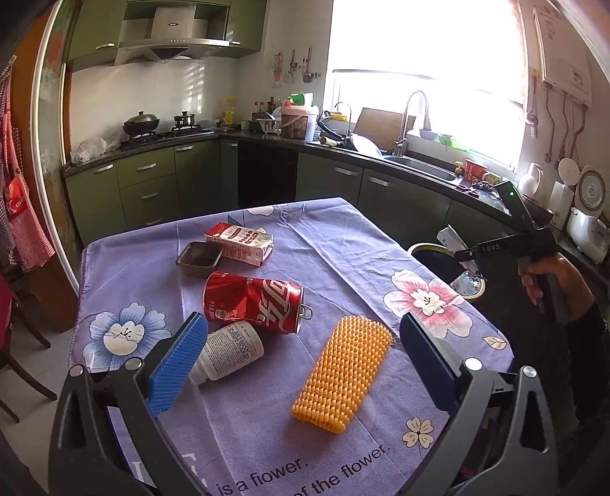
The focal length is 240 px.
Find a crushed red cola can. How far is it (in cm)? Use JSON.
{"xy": [272, 303], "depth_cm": 23.2}
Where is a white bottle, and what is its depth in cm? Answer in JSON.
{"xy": [233, 347], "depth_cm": 20.6}
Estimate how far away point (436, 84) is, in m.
1.014
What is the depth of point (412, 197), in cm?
85.1
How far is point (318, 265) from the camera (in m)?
0.399
